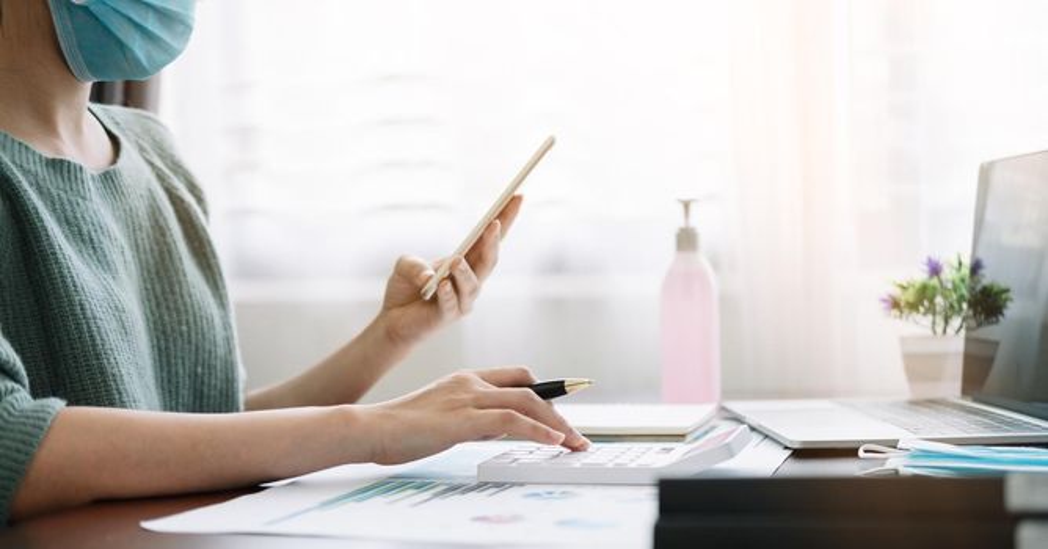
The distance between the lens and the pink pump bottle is 1.75 m.
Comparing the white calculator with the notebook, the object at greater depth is the notebook.
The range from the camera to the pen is 1.37 m.
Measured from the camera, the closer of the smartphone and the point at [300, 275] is the smartphone.
